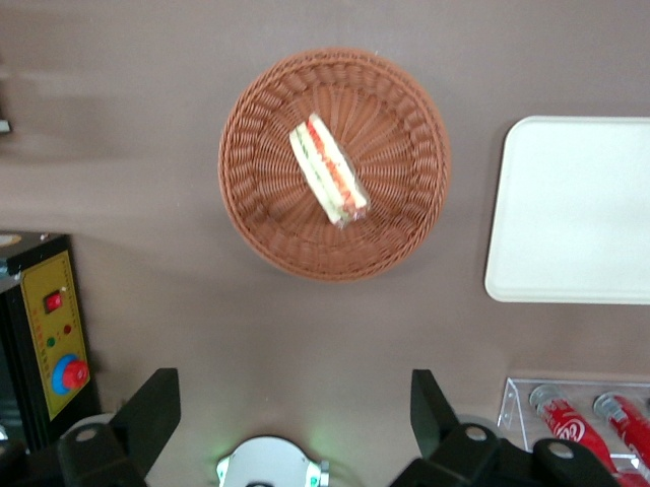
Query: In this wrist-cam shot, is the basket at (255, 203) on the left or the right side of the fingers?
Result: Left.
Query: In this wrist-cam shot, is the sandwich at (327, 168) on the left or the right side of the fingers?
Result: Right.
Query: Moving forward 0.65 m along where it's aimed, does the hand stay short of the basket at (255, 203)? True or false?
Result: False.
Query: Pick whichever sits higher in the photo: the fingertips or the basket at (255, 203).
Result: The basket at (255, 203).
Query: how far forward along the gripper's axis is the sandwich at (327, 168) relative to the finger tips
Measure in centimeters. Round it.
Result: 31 cm.
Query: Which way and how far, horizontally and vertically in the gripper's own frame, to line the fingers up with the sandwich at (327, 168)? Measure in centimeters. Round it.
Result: 1 cm to the right; 9 cm up.
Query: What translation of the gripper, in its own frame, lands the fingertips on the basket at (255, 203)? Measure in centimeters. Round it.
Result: 9 cm to the left; 5 cm up; 40 cm forward.
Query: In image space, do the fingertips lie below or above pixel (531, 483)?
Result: Above.
